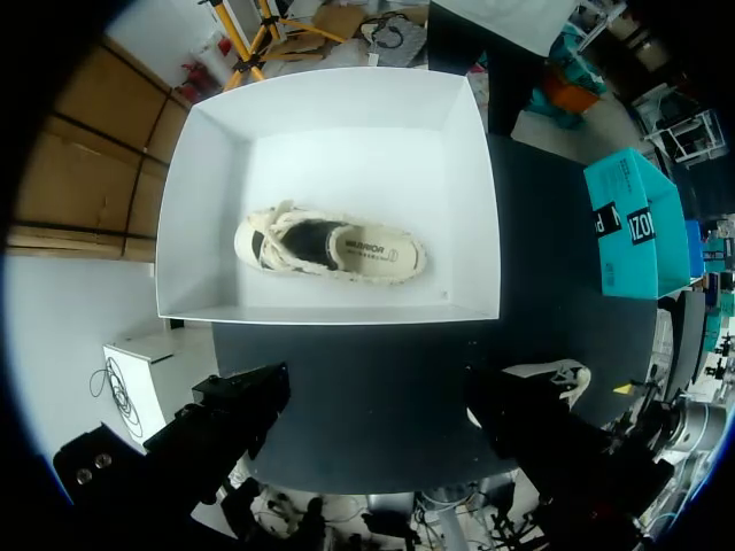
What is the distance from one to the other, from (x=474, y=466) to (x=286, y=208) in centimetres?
55.4

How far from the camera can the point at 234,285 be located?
335 mm

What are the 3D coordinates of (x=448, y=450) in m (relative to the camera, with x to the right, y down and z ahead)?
(0.126, 0.301, 0.350)

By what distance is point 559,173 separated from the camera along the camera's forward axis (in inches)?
13.88

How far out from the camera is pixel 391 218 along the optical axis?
1.122 feet

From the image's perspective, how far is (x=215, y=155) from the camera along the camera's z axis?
286mm

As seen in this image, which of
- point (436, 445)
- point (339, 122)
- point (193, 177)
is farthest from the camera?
point (436, 445)

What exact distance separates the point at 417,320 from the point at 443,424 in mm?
247

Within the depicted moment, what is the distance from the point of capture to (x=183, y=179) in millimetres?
230

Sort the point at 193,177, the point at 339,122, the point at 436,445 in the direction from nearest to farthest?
the point at 193,177 → the point at 339,122 → the point at 436,445

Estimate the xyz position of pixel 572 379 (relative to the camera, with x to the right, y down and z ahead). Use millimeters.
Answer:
(318, 156, 279)

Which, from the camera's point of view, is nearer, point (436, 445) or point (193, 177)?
point (193, 177)

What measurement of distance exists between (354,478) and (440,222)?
1.566 feet

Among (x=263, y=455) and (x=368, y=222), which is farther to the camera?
(x=263, y=455)

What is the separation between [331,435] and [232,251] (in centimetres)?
34.2

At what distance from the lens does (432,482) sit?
35.1 centimetres

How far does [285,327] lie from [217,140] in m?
0.334

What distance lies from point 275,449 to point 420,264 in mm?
414

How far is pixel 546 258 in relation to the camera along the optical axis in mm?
352

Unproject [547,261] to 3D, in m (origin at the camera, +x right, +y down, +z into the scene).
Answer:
(0.298, -0.041, 0.352)

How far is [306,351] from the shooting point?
0.341m

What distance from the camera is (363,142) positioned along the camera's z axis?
0.340 m

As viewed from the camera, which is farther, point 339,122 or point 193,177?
point 339,122
